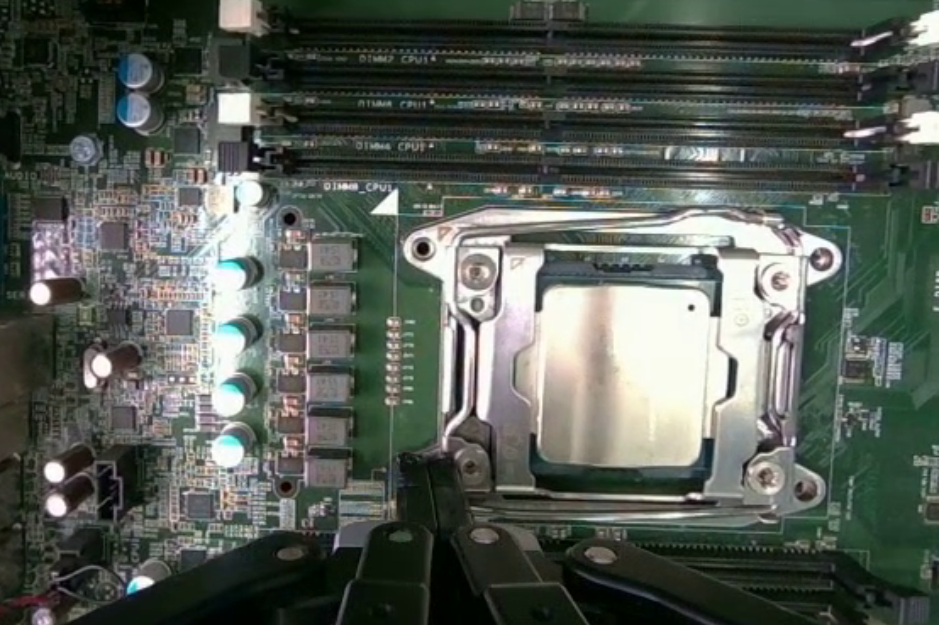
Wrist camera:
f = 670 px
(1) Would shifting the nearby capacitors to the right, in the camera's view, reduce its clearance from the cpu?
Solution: yes
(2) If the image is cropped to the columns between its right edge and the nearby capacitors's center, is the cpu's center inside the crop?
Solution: yes
